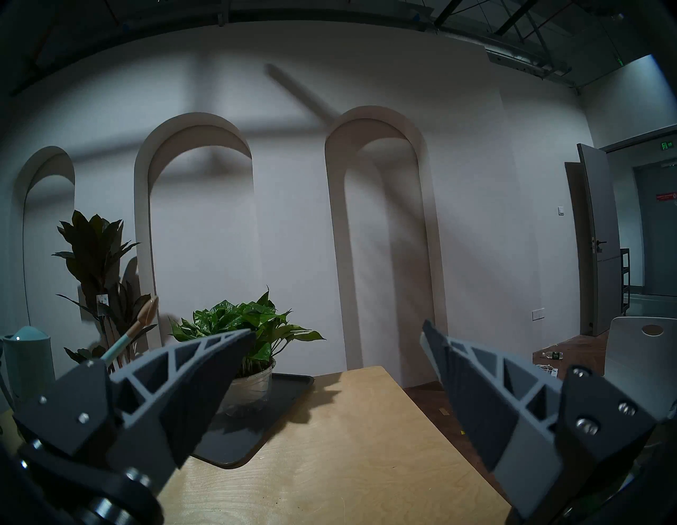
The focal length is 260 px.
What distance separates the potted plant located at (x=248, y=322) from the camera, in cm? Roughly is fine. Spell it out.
Fifty-seven centimetres
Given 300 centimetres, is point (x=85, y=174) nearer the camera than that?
Yes
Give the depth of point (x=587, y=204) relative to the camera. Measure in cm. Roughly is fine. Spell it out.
Two hundred forty centimetres
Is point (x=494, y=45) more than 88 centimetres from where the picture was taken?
Yes
